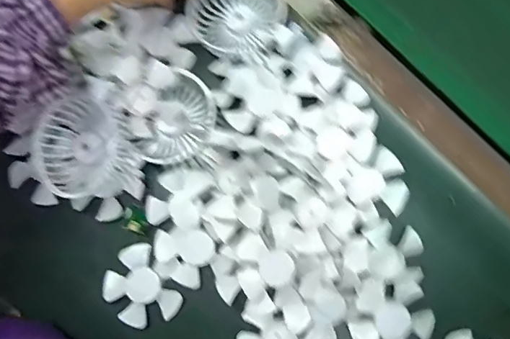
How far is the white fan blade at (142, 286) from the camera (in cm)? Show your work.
Edges: (122, 249), (168, 321)
Physical size: about 7.6 cm
Apparent size = sqrt((168 - 122)^2 + (321 - 249)^2) = 85 px
Focal length: about 450 px
Distance from the camera = focal length * physical size / apparent size = 450 * 7.6 / 85 = 40.2 cm
